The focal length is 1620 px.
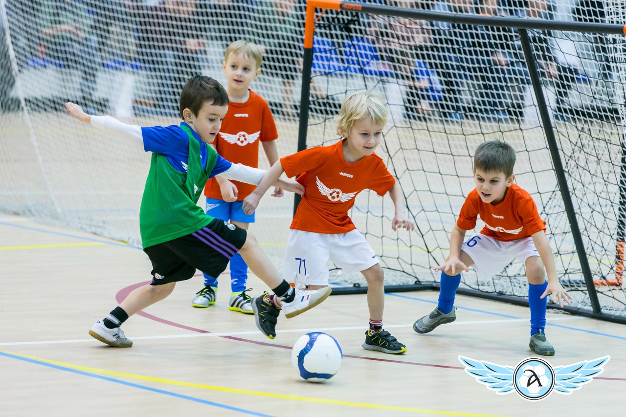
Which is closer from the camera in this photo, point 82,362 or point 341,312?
point 82,362

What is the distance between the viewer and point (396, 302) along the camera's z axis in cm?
995

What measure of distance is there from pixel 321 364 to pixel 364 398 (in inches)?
12.6

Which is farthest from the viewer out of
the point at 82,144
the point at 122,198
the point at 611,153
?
the point at 82,144

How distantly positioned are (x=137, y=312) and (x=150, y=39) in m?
10.1

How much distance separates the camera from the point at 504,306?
32.3 feet

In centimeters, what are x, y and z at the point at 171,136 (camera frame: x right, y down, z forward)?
(-61, -31, 704)

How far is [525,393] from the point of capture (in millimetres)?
6324

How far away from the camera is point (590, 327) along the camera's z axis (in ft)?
29.0

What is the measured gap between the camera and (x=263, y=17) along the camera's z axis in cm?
1650

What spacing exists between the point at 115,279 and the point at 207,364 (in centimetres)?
379

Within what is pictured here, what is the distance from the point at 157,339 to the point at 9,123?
9.42 meters

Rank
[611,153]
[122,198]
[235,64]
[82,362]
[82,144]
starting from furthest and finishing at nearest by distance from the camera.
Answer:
1. [82,144]
2. [122,198]
3. [611,153]
4. [235,64]
5. [82,362]

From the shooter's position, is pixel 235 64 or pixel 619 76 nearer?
pixel 235 64

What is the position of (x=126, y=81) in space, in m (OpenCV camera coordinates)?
(-2.19, -1.49, 19.00)

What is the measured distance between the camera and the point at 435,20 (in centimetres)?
934

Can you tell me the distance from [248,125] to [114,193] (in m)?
8.51

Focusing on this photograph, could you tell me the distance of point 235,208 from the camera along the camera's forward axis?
30.3 feet

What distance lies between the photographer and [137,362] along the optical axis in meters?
6.87

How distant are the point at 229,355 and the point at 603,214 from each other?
379 centimetres

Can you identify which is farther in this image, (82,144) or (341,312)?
(82,144)

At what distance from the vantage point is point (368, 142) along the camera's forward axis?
748 cm

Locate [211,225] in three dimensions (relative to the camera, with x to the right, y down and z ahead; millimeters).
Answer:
(-444, 73, 7078)
